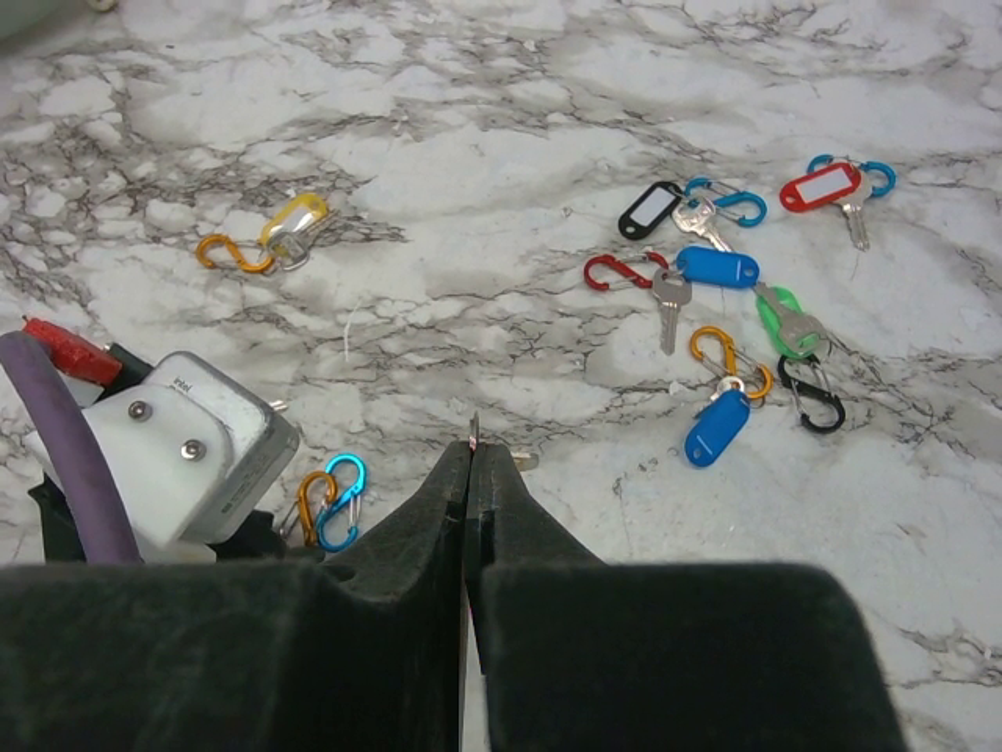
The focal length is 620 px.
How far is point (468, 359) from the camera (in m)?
0.36
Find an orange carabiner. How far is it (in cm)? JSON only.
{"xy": [210, 242], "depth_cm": 40.0}
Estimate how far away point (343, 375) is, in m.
0.36
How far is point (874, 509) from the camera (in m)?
0.31
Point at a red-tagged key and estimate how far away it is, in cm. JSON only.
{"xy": [833, 180], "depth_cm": 38.1}
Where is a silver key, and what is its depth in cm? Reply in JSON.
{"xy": [669, 289], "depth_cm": 36.4}
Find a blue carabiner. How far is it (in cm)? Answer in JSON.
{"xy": [736, 196], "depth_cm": 38.4}
